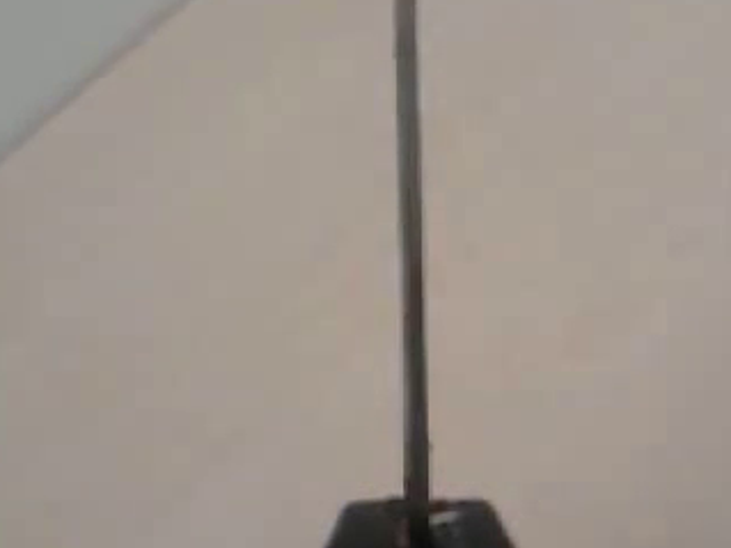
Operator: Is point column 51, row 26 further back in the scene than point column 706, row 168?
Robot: Yes.
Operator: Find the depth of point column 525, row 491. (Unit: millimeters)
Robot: 233 mm.
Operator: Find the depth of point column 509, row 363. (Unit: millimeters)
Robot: 247 mm.
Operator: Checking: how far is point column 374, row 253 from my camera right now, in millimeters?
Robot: 268 mm.
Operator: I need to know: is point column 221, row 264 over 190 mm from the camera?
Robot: Yes.
